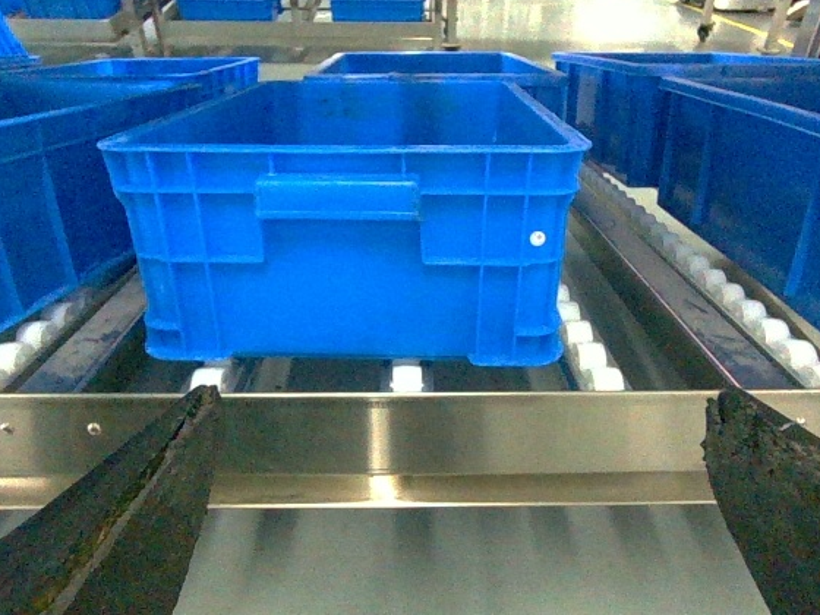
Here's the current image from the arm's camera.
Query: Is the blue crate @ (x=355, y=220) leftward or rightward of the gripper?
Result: Left
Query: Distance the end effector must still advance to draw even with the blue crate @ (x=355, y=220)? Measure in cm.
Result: 27.5 cm
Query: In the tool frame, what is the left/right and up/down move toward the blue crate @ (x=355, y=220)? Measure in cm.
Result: Left by 4.8 cm; down by 9.3 cm
